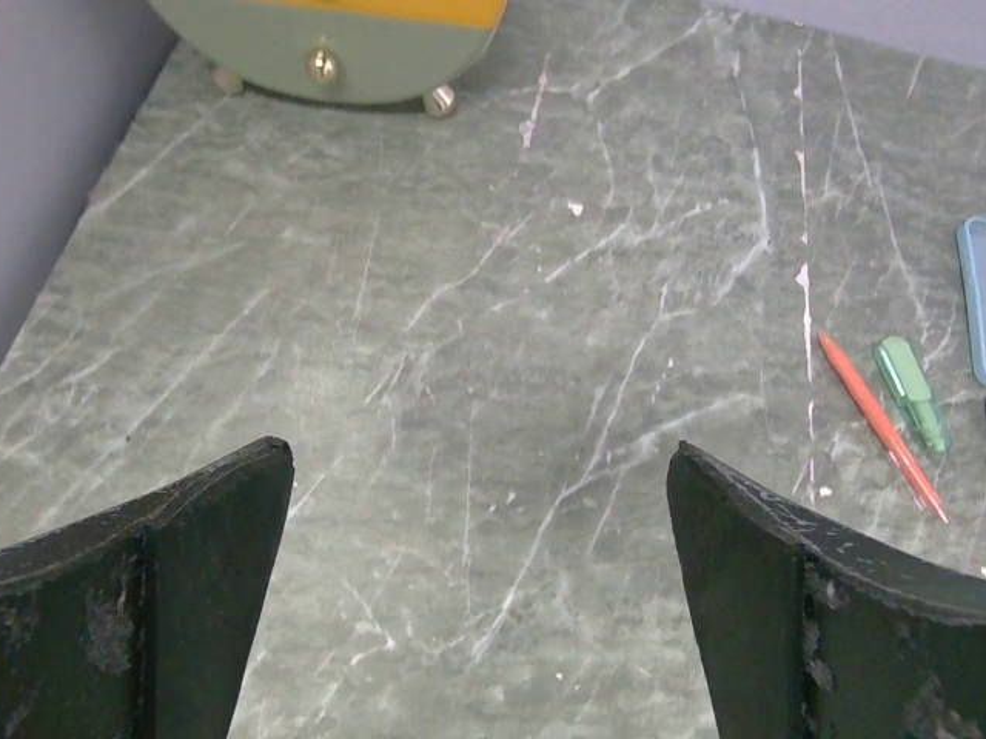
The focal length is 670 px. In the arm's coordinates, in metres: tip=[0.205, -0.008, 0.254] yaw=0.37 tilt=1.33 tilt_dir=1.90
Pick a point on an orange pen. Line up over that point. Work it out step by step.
Orange pen: pixel (840, 362)
Going straight down, the gripper lands at: (422, 589)
Error right in the picture ≈ 0.278 m
Error up in the picture ≈ 0.157 m
Picture right, in the arm's axes = (cos(yaw), sin(yaw)) = (cos(0.37), sin(0.37)) = (0.932, 0.362)
Picture up, in the arm's axes = (-sin(yaw), cos(yaw)) = (-0.362, 0.932)
Move = error right · picture right + error up · picture up = 0.278 · (0.932, 0.362) + 0.157 · (-0.362, 0.932) = (0.202, 0.247) m
Target = tip + move = (0.205, -0.008) + (0.202, 0.247) = (0.407, 0.239) m
Length of the move = √(0.202² + 0.247²) = 0.319 m
Lined up before moving (within 0.02 m)? 0.319 ≥ 0.02, so no
